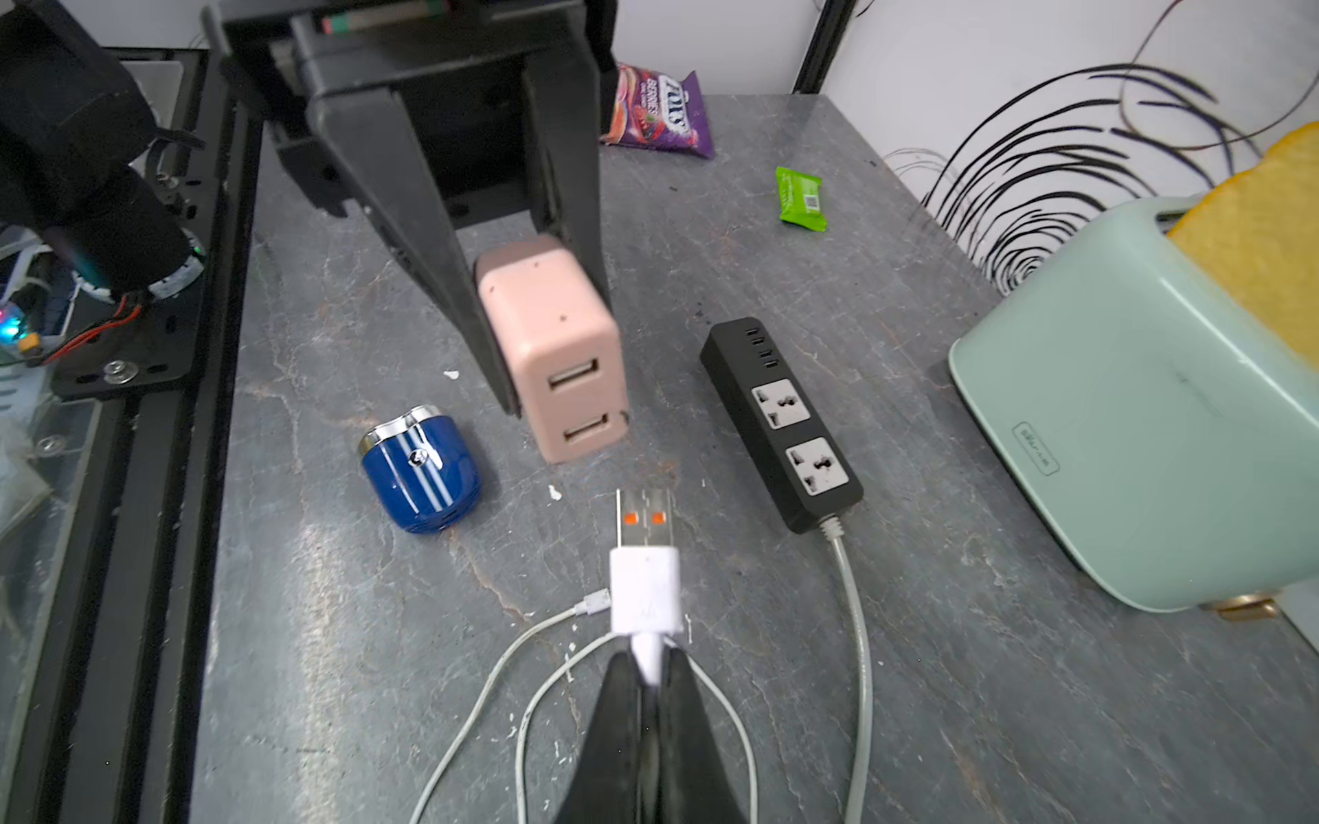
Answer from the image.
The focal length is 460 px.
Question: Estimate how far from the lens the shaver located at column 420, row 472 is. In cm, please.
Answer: 26.9 centimeters.

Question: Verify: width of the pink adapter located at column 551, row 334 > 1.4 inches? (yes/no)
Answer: No.

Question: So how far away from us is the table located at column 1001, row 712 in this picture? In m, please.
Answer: 0.286 meters.

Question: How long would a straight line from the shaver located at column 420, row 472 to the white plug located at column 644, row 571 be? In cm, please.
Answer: 21.9 centimeters.

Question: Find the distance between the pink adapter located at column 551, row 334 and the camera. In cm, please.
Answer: 10.1 centimeters.

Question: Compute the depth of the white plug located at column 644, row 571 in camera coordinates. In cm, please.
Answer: 9.3 centimeters.

